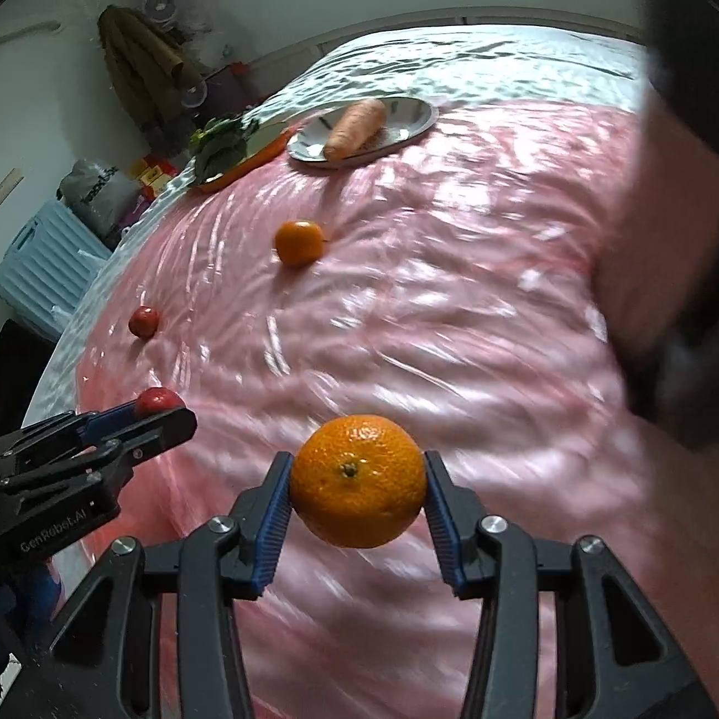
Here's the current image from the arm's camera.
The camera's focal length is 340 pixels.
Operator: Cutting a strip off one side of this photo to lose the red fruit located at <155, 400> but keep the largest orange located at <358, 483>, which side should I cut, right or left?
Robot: left
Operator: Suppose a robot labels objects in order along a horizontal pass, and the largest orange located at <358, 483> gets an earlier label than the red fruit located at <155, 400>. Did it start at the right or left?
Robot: right
